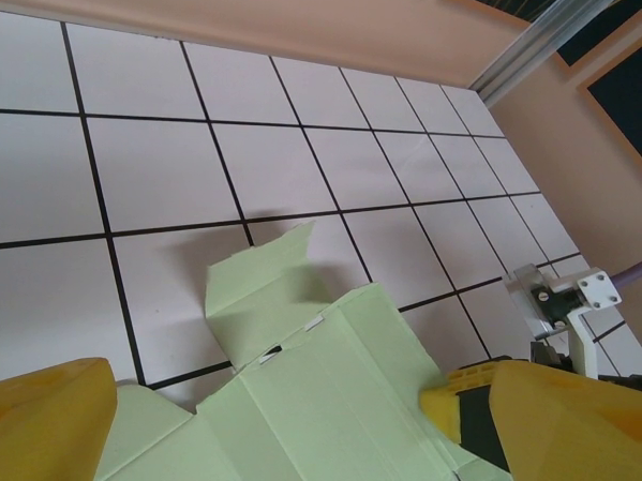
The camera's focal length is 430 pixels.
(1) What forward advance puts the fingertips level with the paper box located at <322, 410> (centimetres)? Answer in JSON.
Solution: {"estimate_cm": 13.0}
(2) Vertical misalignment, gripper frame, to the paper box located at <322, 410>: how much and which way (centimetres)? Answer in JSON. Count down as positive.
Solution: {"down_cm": 16.4}
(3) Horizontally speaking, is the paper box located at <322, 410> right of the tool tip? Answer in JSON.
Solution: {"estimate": true}
